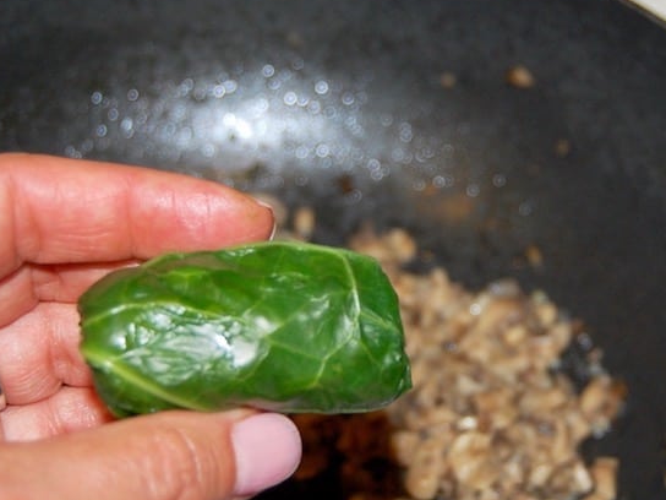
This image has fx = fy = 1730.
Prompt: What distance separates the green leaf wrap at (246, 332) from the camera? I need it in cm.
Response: 33.9

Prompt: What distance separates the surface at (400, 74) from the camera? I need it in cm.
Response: 49.0

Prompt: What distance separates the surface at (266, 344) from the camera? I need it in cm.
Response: 34.0

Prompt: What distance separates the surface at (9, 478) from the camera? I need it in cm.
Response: 29.9

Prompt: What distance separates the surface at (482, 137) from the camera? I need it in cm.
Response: 49.0

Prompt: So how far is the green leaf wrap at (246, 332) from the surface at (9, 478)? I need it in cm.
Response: 6.1

